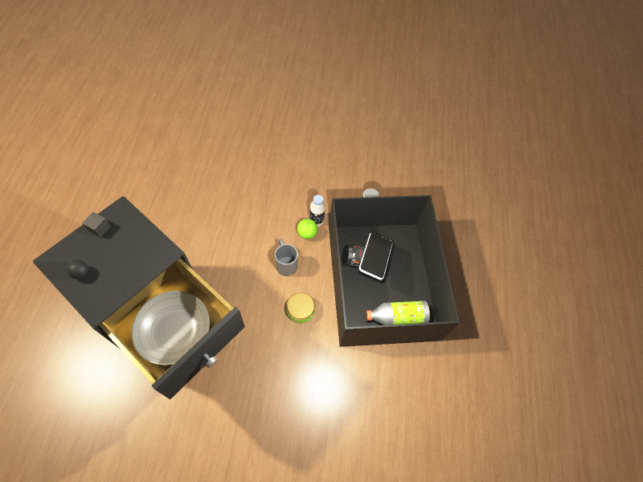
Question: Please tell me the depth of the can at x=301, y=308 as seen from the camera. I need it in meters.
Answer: 1.31 m

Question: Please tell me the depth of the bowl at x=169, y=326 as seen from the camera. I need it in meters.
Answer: 1.03 m

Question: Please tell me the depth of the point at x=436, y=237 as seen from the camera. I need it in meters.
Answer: 1.31 m

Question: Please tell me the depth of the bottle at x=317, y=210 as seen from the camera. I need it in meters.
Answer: 1.40 m

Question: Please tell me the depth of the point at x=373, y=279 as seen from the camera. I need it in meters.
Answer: 1.40 m

